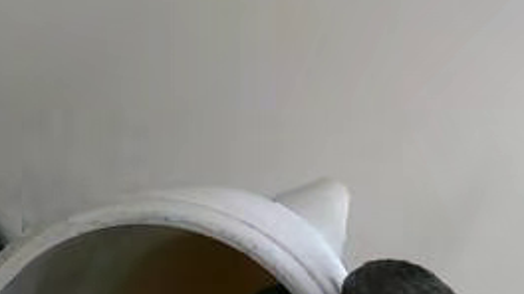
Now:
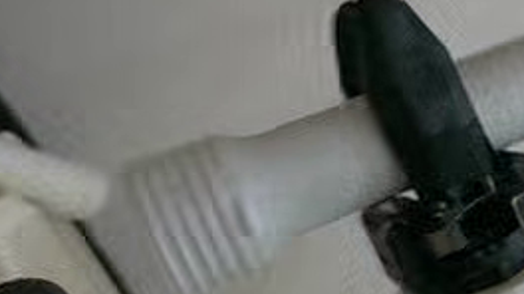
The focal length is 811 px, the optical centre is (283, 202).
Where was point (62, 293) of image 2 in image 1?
on the gripper
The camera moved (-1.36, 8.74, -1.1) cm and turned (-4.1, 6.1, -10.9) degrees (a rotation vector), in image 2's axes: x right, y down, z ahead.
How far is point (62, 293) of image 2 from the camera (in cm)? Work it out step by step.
Same point in image 1: it moves with the camera, so can't triangulate
Estimated depth ≈ 10.0 cm
